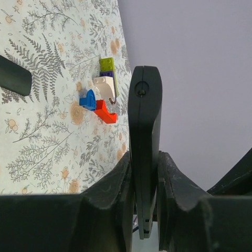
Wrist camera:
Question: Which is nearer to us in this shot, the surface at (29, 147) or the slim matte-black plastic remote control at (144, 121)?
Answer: the slim matte-black plastic remote control at (144, 121)

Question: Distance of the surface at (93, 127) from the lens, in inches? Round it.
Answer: 20 inches

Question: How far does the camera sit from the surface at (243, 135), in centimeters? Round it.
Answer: 75 centimeters

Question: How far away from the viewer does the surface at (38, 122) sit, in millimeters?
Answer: 357 millimeters

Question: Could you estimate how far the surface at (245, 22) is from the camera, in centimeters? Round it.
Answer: 63 centimeters

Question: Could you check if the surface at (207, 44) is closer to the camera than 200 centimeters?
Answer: yes

